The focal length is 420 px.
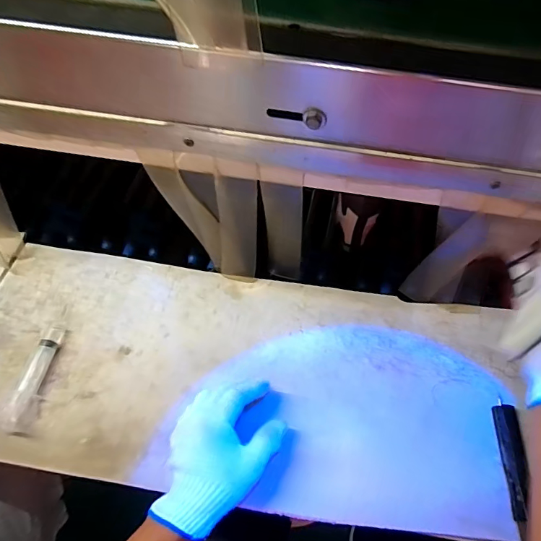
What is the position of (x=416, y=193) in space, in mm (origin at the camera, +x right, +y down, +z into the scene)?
(155, -80, 431)

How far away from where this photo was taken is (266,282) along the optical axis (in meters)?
0.629

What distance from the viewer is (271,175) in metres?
0.468

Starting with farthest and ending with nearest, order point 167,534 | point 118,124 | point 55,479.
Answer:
1. point 55,479
2. point 118,124
3. point 167,534

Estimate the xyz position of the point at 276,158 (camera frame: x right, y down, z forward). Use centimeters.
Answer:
(1.0, -11.3, 44.9)

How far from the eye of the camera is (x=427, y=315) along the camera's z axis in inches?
22.02

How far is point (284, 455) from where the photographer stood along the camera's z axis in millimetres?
494

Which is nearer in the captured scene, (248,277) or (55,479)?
(248,277)

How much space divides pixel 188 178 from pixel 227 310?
0.190 meters

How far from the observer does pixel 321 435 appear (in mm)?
497

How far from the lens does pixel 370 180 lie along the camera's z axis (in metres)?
0.435

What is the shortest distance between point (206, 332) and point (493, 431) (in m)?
0.394

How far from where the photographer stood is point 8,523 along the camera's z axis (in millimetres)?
695

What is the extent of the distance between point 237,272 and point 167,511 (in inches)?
12.81

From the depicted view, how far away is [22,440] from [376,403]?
431mm

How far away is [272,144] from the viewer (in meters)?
0.440

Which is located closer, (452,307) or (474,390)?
(474,390)

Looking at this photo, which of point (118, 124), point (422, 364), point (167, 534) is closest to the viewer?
point (167, 534)

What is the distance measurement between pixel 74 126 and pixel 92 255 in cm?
23.4

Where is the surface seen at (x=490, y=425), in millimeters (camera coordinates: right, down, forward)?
(274, 192, 469)

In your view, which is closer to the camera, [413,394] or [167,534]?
[167,534]

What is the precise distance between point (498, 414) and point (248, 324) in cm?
34.7

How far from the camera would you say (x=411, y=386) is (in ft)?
1.689
